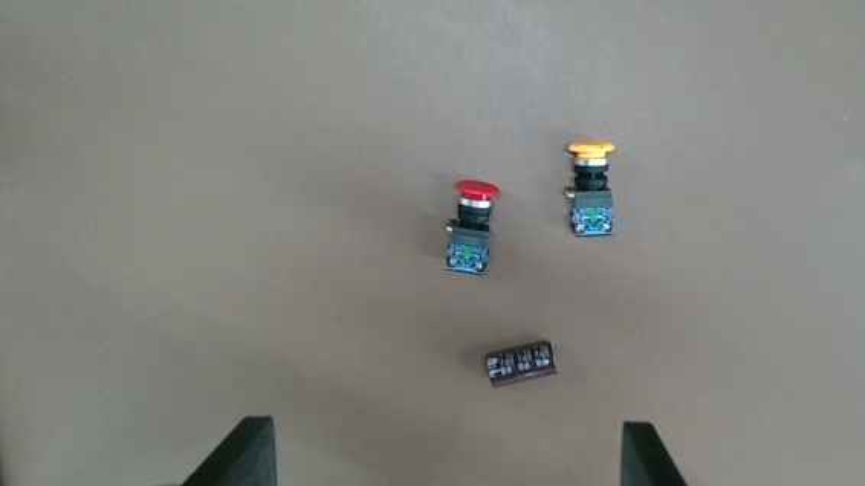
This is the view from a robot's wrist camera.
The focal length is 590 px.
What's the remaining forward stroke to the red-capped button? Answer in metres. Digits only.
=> 0.355
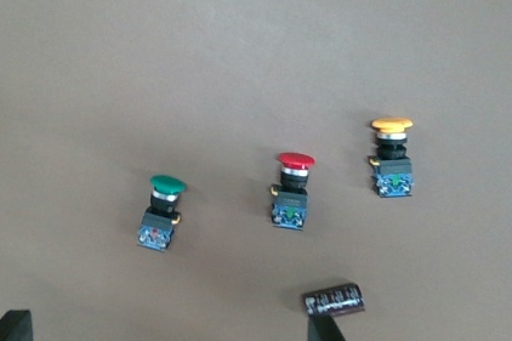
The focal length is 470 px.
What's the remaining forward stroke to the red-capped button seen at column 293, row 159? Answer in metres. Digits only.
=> 0.335
